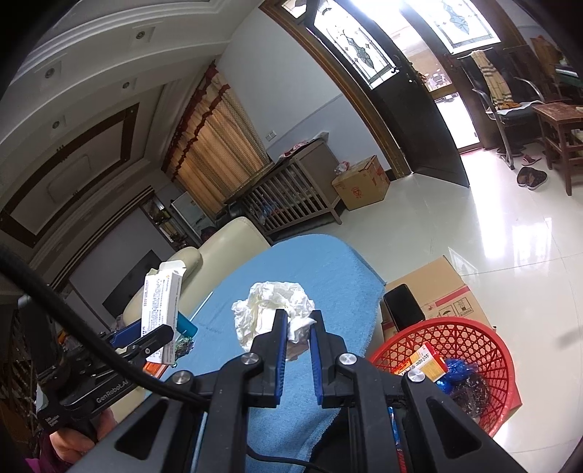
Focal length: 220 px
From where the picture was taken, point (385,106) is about 67 inches away.
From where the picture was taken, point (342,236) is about 81 inches away.
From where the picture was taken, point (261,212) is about 112 inches away.
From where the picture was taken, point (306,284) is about 21 inches away.
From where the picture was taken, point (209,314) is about 32 inches away.
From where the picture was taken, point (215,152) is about 130 inches away.
